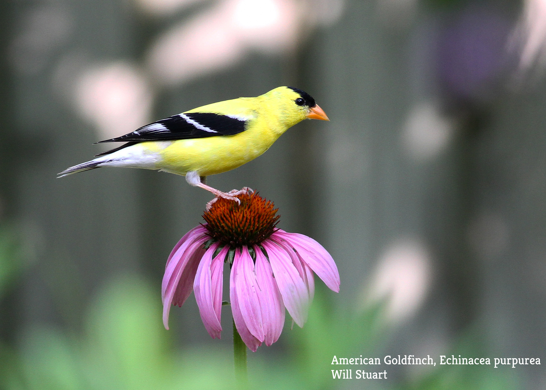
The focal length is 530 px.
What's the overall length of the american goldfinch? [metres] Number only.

0.120

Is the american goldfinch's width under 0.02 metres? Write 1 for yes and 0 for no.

0

